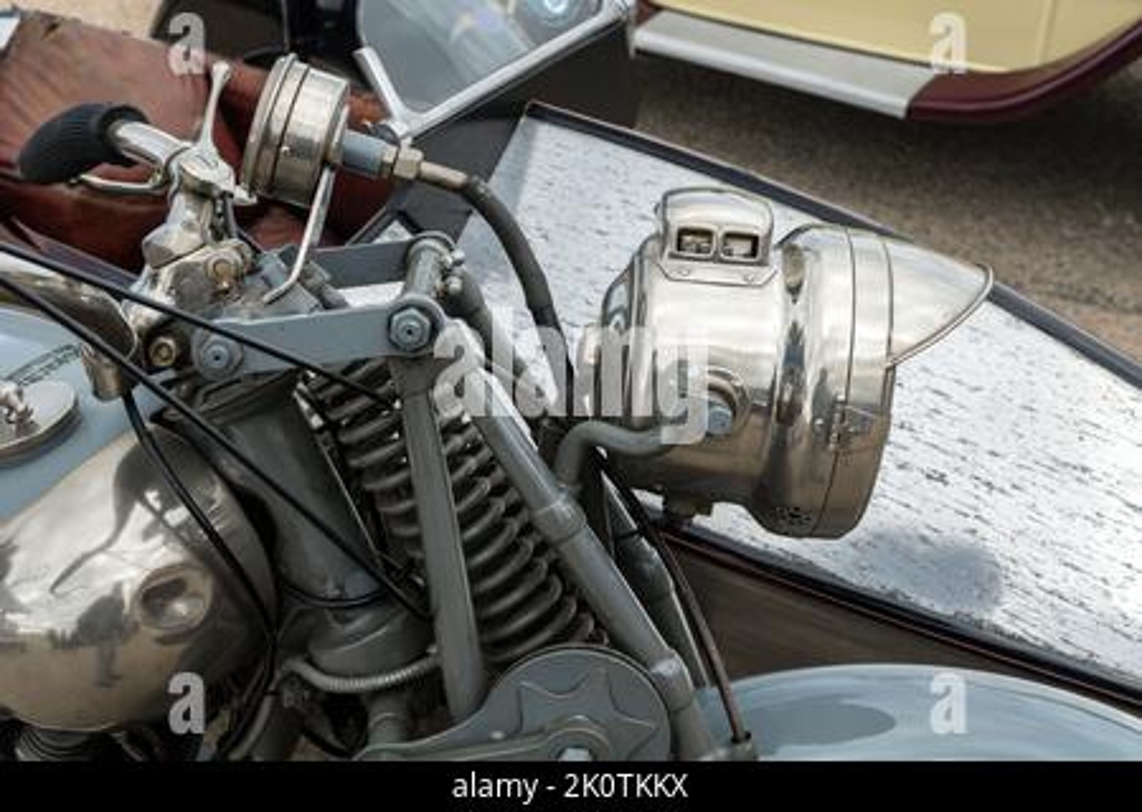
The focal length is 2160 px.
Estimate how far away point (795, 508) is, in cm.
125.3
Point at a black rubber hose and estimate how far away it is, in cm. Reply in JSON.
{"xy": [529, 282], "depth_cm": 131.7}
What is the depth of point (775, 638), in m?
1.517
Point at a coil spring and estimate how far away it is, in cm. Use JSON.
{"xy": [483, 518], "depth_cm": 125.5}
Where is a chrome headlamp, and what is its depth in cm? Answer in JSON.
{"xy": [775, 353], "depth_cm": 120.5}
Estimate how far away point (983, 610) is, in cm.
145.3
